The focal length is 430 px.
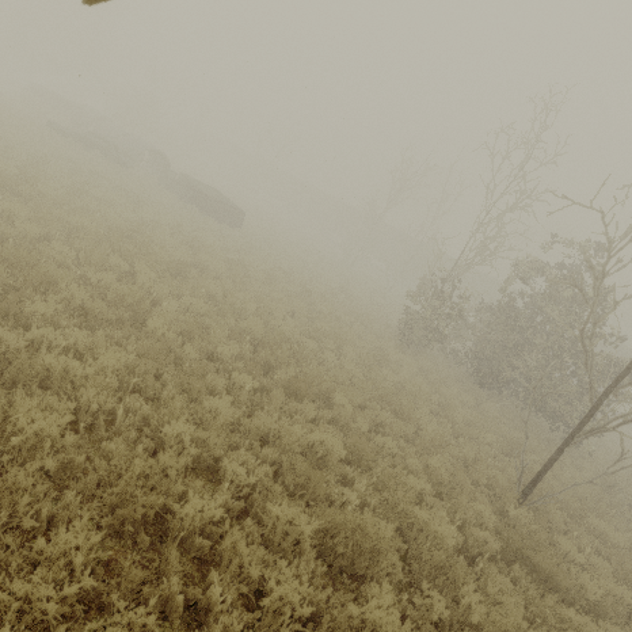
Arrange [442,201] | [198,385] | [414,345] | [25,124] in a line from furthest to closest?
[442,201], [25,124], [414,345], [198,385]

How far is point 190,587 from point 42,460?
188 centimetres

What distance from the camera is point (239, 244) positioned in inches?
799

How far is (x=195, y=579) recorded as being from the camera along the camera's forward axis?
4.48 m

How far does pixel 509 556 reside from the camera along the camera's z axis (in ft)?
25.0

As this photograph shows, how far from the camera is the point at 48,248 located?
8.63 metres

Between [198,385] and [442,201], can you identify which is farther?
[442,201]

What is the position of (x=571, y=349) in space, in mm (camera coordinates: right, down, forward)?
(9113, 1153, 15885)

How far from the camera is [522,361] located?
16.3 m

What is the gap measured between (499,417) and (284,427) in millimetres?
10852

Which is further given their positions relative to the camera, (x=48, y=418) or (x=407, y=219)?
(x=407, y=219)

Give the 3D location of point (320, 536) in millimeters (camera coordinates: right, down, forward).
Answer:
(52, 2749, 5582)

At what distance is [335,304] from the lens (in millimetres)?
18251

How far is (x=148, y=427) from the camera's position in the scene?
6049mm

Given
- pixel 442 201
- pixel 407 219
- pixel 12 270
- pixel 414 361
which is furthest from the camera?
pixel 407 219

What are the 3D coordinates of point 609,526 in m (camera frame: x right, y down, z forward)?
(6.73, 4.82, 10.45)

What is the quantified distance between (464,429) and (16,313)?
426 inches

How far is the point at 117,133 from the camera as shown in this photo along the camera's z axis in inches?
1135

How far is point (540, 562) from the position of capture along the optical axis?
725 centimetres

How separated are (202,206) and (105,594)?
2198 cm

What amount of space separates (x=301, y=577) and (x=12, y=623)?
2746 mm

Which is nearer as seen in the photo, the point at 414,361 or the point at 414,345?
the point at 414,361

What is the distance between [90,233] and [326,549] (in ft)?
28.5
